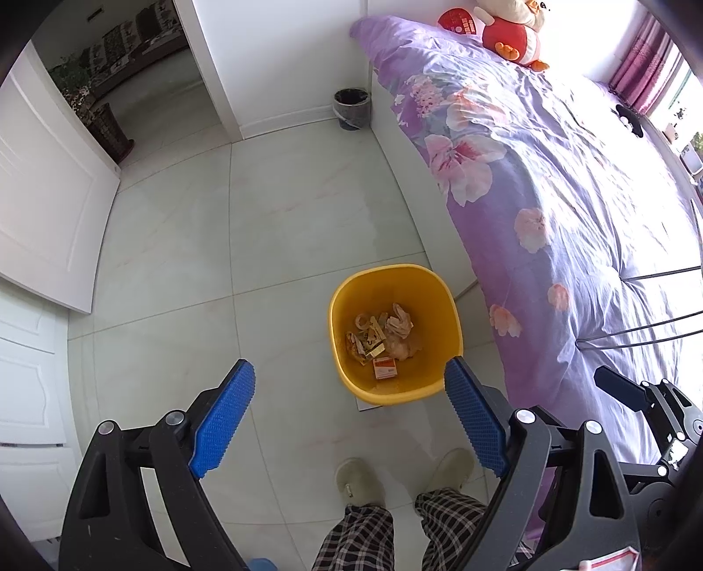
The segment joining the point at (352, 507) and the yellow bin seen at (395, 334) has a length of 50.3 cm.
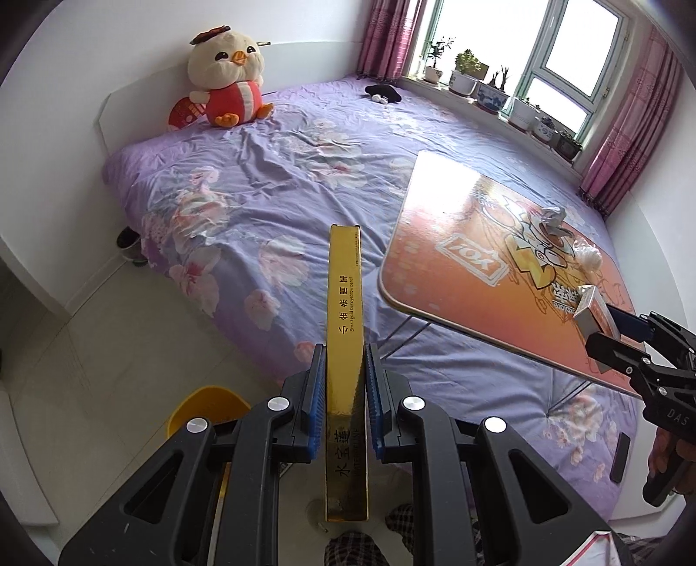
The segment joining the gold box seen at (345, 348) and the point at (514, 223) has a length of 38.7 cm.
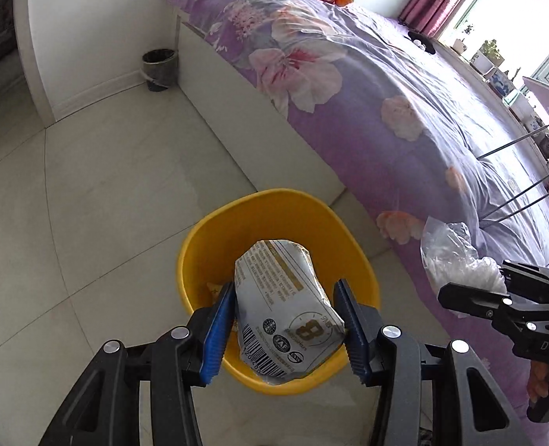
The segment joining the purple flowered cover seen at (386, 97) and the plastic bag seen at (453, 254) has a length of 27.5 cm.
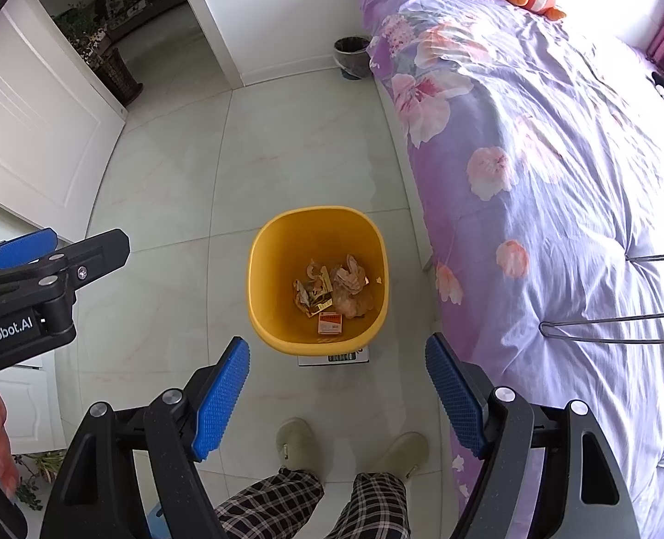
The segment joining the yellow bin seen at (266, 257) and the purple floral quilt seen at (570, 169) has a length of 52.2 cm.
